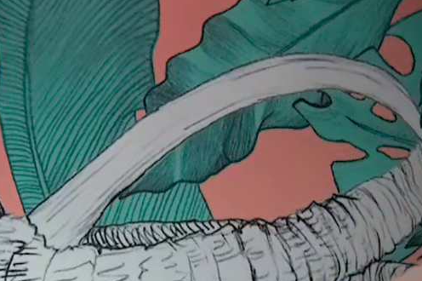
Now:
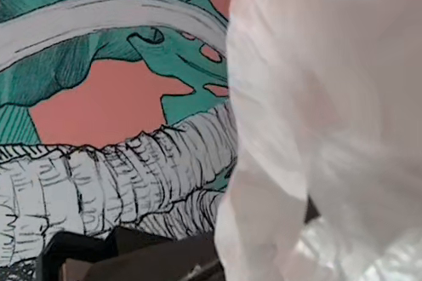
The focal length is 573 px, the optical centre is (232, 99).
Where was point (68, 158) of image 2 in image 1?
[240, 233]
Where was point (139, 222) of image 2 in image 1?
out of view
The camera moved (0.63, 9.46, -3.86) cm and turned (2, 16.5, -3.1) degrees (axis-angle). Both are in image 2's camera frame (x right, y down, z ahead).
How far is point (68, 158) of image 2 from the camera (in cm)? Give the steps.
Same point in image 1: (240, 233)
Lens distortion: small, but non-square pixels can throw off triangulation
Depth by eye ≈ 64.4 cm
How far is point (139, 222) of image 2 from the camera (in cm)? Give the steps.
Same point in image 1: out of view, so can't triangulate
Depth by eye ≈ 66.5 cm
